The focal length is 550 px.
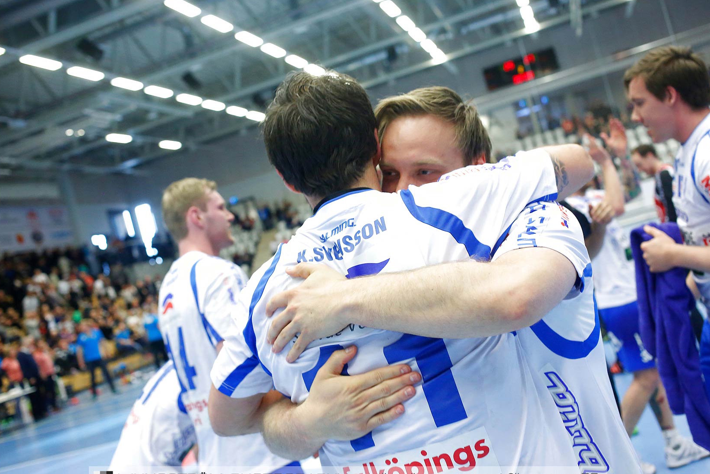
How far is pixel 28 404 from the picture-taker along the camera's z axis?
37.8 ft

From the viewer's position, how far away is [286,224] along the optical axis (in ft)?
42.6

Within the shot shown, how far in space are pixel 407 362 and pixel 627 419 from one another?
3190 mm

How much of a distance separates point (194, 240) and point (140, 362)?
1378 cm

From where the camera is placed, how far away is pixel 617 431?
1276 mm

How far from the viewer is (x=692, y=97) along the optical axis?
2320 millimetres

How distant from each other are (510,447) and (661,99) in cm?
191

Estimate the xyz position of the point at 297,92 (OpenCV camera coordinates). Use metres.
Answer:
(-0.14, -0.35, 1.32)

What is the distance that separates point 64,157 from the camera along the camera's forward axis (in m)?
19.2

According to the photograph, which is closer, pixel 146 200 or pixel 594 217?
pixel 594 217

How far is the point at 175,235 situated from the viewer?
338cm

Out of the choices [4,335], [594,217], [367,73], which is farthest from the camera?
[367,73]

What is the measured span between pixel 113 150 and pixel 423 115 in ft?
68.4

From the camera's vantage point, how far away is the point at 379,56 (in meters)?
16.1

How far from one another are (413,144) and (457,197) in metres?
0.51

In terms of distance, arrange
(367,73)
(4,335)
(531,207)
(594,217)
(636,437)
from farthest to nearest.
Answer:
(367,73) > (4,335) > (636,437) > (594,217) > (531,207)

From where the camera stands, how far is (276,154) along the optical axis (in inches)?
53.2

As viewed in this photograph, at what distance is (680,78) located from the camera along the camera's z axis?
235 centimetres

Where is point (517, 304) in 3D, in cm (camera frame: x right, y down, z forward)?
(29, 12, 97)

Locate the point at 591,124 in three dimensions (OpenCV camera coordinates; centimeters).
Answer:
(452, -215, 1045)

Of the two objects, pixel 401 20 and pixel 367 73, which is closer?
pixel 401 20

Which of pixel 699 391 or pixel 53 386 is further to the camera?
pixel 53 386

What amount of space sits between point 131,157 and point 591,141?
2021cm
